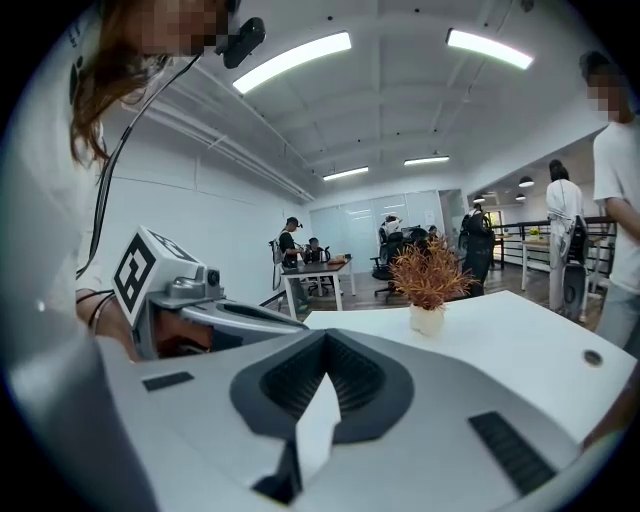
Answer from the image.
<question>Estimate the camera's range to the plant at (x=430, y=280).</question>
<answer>0.32 metres</answer>
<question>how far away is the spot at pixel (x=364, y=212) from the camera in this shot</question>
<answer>4.53 metres</answer>
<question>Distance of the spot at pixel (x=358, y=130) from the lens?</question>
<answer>2.96 metres</answer>
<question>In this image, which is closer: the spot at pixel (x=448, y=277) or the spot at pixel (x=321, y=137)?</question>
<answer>the spot at pixel (x=448, y=277)</answer>
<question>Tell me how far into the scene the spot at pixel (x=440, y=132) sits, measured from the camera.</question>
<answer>2.78 metres</answer>
